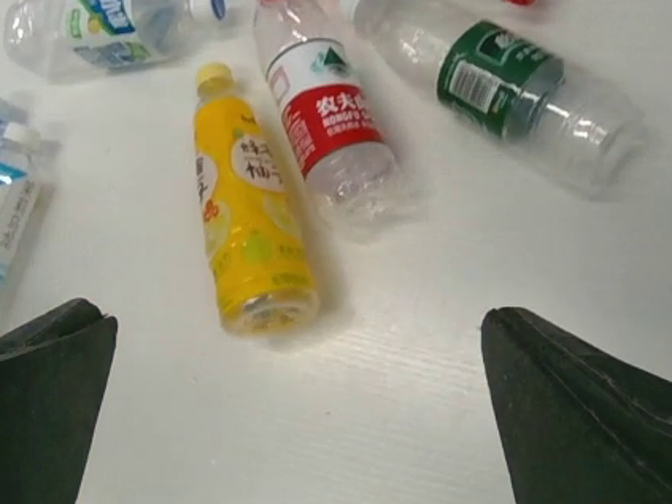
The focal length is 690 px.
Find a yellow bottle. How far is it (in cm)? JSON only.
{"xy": [253, 234], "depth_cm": 45.0}
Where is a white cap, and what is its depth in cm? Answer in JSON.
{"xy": [205, 3], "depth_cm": 55.6}
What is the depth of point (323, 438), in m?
0.464
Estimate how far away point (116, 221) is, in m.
0.577
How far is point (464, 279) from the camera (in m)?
0.459
